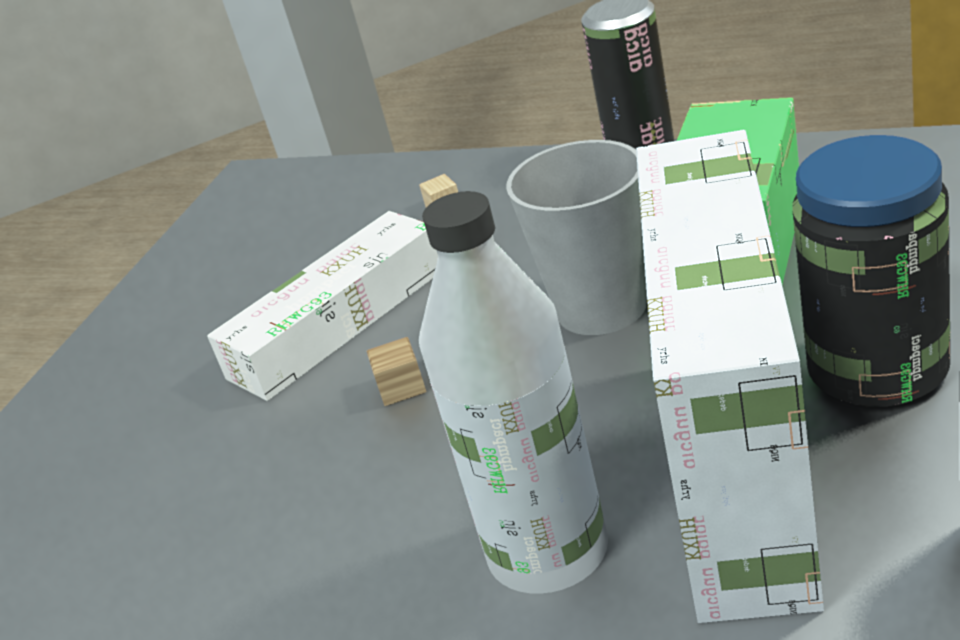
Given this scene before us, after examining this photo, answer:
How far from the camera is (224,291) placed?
0.952 m

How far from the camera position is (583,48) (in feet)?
11.135

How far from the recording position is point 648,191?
0.629 meters

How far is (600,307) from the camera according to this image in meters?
0.780

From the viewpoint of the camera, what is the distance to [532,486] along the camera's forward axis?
58.5 cm

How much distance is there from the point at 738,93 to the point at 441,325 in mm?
2558

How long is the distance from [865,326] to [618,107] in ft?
1.046

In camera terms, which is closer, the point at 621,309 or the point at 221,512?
the point at 221,512

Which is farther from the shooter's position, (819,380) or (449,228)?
(819,380)

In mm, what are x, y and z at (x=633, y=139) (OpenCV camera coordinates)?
(114, -134, 916)

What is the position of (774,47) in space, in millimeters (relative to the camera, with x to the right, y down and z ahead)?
(749, -693, 3128)

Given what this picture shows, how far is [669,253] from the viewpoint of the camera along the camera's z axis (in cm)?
57.8

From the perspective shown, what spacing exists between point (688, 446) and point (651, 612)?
4.61 inches

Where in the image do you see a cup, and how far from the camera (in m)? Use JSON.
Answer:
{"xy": [585, 237], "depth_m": 0.743}

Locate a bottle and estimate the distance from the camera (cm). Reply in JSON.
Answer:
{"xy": [508, 405], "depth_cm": 55.7}

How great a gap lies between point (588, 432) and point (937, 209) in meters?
0.229

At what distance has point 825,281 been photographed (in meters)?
0.644

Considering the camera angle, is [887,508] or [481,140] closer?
[887,508]

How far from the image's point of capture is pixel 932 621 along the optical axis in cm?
56.0
